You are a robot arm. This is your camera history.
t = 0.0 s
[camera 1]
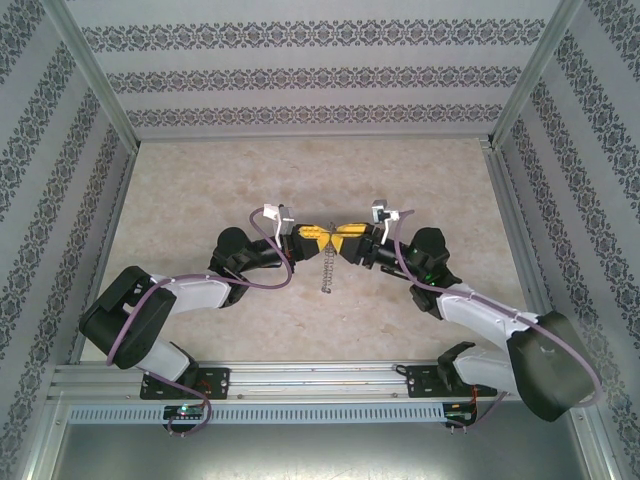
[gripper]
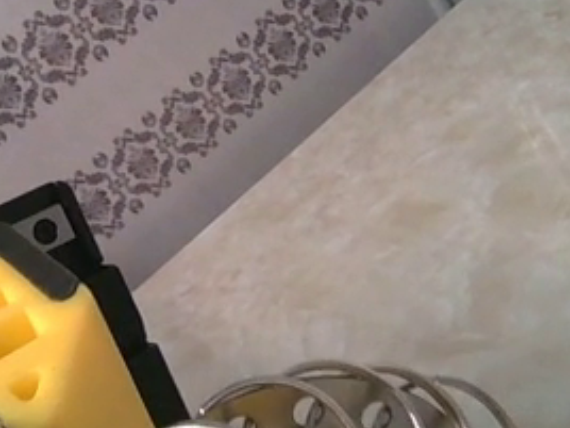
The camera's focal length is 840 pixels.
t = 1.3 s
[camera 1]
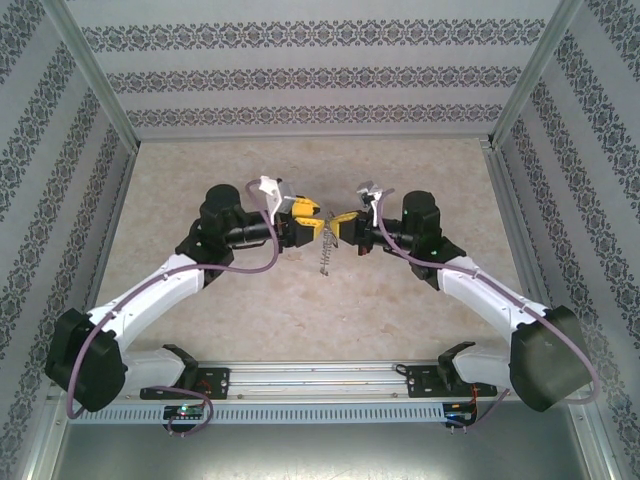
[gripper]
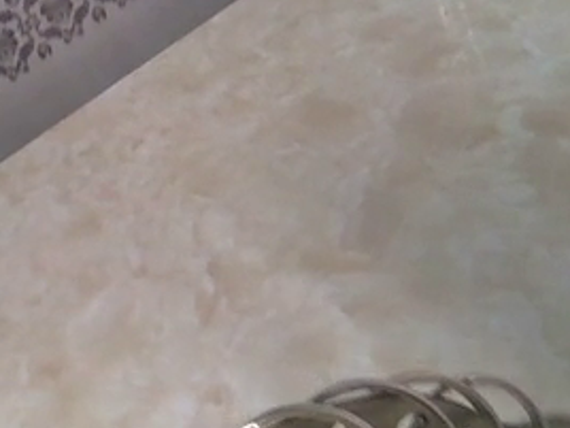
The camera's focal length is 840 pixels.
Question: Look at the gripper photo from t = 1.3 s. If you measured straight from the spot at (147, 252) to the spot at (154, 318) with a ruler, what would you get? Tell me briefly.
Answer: Straight line: 6.0 cm.

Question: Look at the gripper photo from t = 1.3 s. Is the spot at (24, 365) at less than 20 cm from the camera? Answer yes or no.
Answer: No

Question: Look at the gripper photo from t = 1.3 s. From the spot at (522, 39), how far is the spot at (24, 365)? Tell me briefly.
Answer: Close to 36.8 cm.

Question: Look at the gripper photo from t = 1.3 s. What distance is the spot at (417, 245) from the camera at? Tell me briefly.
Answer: Roughly 45.4 cm from the viewpoint.

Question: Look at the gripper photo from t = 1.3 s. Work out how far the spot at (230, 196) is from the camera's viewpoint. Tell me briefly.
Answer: About 54.2 cm.

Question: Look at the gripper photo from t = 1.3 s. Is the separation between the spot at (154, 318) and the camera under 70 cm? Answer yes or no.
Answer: Yes

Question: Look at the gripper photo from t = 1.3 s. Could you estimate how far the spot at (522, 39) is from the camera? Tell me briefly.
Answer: Maybe 55.5 cm.

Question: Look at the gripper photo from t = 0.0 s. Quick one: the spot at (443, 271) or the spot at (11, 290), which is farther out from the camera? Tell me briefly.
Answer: The spot at (443, 271) is the more distant one.

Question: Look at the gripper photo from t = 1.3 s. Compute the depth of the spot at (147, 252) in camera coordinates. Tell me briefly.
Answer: Close to 52.8 cm.

